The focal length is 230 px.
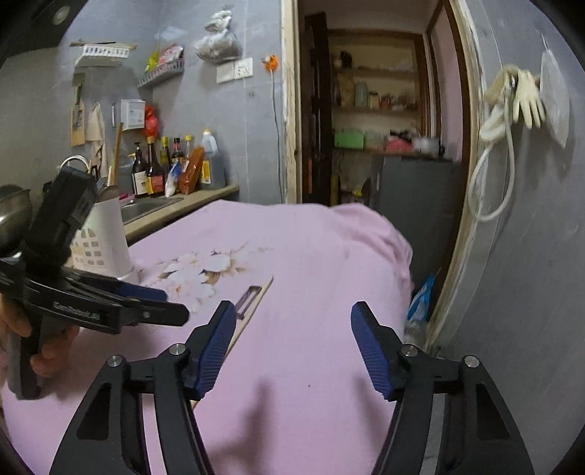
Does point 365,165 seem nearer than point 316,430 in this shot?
No

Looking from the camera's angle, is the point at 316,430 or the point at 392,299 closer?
the point at 316,430

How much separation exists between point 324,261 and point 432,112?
1.907 m

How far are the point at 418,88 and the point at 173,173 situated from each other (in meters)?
2.018

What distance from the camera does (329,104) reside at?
1495 mm

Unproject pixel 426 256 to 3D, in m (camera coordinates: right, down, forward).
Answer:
(0.752, 0.100, 1.120)

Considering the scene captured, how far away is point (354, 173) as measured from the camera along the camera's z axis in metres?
2.012

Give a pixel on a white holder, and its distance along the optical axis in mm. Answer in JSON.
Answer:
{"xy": [104, 239], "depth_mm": 225}

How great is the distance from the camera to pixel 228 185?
3.084 feet

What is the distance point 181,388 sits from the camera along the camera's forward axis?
0.055 m

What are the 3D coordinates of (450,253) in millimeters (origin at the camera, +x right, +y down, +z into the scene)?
(703, 66, 838)

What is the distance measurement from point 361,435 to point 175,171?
978 mm

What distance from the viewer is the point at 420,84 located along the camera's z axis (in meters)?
1.406

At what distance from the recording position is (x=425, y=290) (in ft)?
3.393

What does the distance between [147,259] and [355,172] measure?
197.3 centimetres

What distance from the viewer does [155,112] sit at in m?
0.898

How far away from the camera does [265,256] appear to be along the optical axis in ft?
1.137

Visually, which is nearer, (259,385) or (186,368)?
(186,368)
